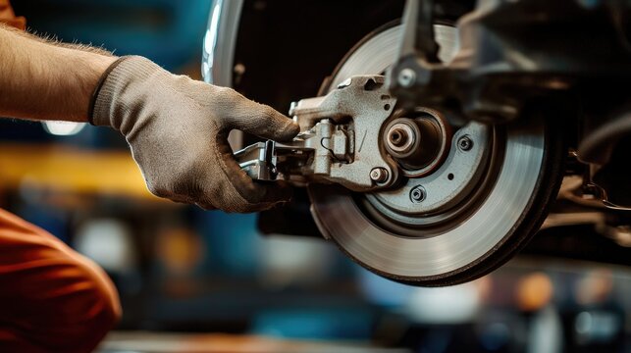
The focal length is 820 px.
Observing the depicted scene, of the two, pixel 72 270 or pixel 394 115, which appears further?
pixel 72 270

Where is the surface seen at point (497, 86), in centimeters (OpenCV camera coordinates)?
(17, -8, 75)

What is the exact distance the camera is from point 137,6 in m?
4.71

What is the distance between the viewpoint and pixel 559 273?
4910mm

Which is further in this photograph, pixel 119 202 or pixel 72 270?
pixel 119 202

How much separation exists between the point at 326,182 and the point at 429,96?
0.30 metres

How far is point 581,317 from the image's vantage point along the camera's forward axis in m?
4.39

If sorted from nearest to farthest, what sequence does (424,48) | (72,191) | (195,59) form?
1. (424,48)
2. (195,59)
3. (72,191)

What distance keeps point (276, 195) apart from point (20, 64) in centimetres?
36

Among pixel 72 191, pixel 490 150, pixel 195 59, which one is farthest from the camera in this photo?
pixel 72 191

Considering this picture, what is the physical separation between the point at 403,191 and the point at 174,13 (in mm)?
3852

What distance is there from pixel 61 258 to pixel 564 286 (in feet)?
12.8

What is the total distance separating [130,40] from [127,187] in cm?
165

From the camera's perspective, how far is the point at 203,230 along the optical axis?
238 inches

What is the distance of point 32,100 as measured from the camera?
3.43 feet

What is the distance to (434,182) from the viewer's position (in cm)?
97

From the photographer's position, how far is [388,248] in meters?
1.03

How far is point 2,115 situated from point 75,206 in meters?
4.78

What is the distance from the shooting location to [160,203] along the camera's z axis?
19.9 feet

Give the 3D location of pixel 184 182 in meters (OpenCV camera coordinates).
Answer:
(-0.16, 0.01, 1.03)

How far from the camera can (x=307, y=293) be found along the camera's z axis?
5633mm

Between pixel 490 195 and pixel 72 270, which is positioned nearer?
pixel 490 195

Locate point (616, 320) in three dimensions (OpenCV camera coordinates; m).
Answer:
(1.65, 0.79, 4.50)
